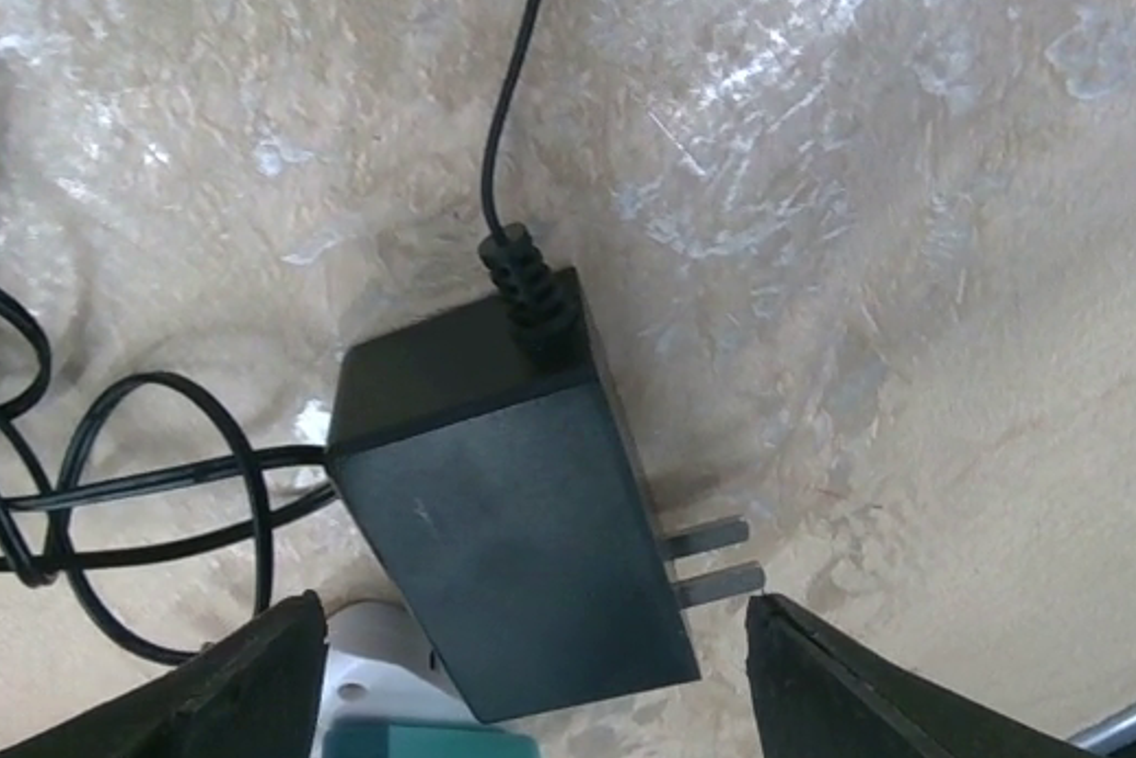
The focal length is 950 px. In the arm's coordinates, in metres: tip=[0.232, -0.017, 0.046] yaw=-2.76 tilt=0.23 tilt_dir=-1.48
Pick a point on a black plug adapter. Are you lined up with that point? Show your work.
Black plug adapter: pixel (482, 469)
Going straight down, the gripper lands at: (533, 596)
Gap right in the image ~ -0.008 m
Gap up in the image ~ 0.027 m
Image right, in the arm's axes = (cos(yaw), sin(yaw)) = (cos(-2.76), sin(-2.76)) = (-0.928, -0.372)
Image up, in the arm's axes = (-sin(yaw), cos(yaw)) = (0.372, -0.928)
Move = gap right * image right + gap up * image up = -0.008 * (-0.928, -0.372) + 0.027 * (0.372, -0.928) = (0.017, -0.022) m
Target = tip + move = (0.232, -0.017) + (0.017, -0.022) = (0.249, -0.039) m
Length of the move = sqrt(0.017**2 + (-0.022)**2) = 0.028 m
Lined up (within 0.02 m)? 0.028 >= 0.02, so no
